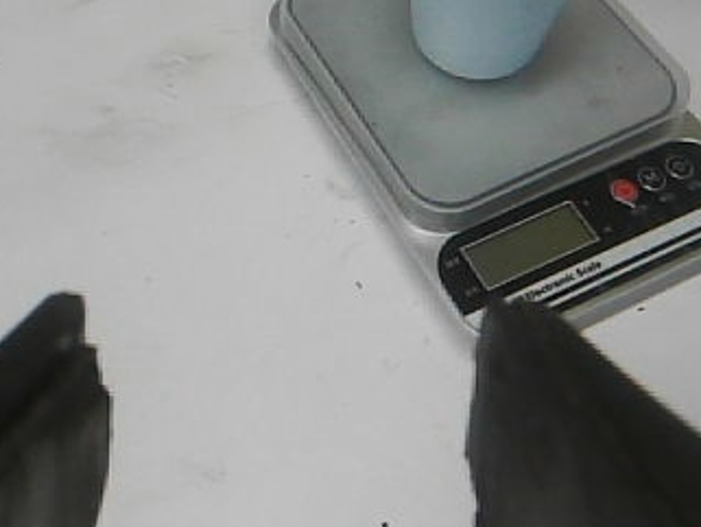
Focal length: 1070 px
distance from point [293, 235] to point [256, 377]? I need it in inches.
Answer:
2.6
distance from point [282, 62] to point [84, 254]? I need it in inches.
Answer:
5.3
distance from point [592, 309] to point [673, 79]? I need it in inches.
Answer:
4.4
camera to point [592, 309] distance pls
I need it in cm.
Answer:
43.5
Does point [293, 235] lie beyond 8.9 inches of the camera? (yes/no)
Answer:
yes
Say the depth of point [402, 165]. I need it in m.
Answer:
0.437
